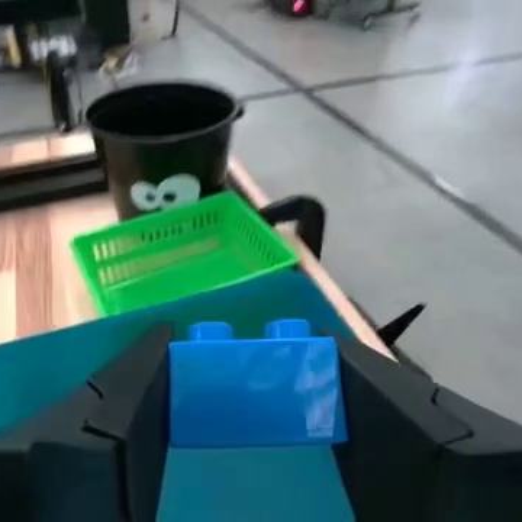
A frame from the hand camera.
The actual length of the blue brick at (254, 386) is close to 31 millimetres.
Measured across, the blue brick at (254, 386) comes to 19 millimetres.
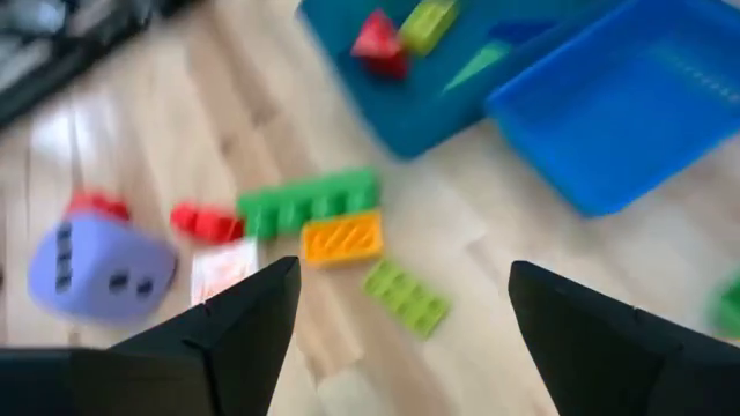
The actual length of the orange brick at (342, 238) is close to 66 millimetres.
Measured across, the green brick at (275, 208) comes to 34 millimetres.
